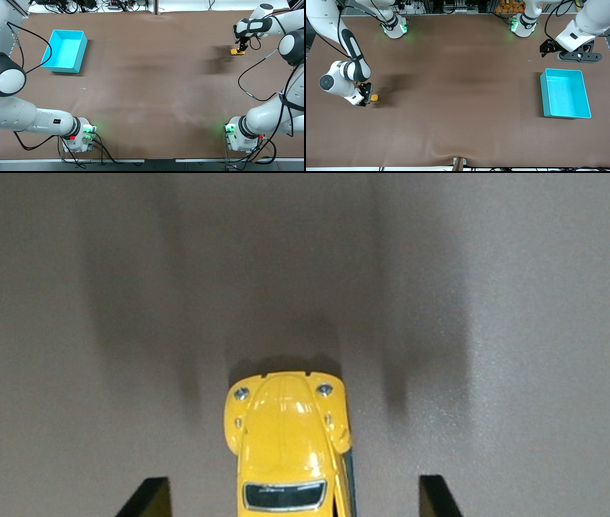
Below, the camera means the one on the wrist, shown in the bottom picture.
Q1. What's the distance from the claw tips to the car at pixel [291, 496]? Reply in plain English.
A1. Straight-line range from the fingertips to the car at pixel [291, 496]: 0.003 m.

